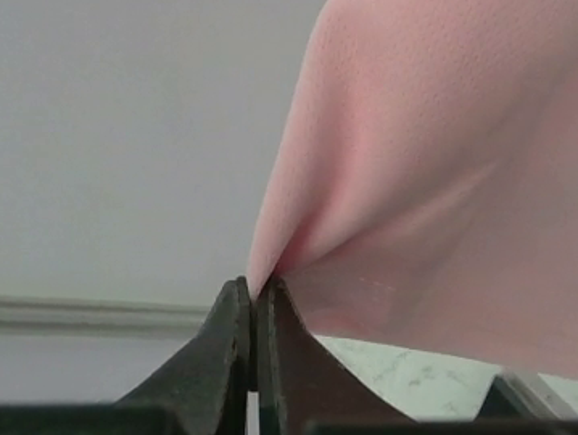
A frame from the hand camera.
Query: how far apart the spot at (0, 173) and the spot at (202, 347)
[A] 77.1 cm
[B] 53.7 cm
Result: B
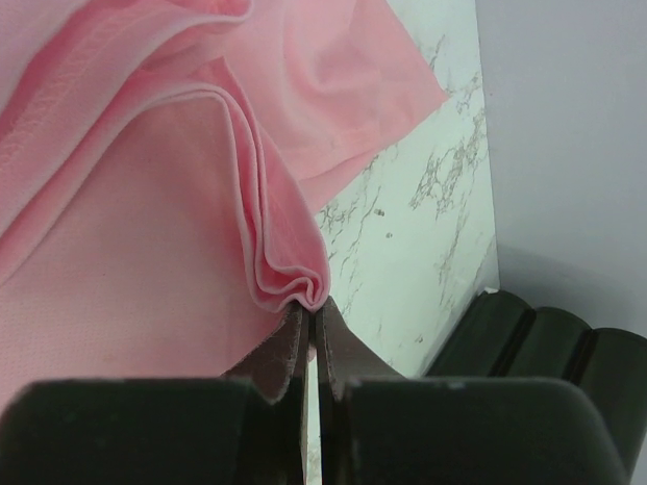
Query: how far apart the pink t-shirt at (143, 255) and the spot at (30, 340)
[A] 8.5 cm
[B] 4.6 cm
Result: B
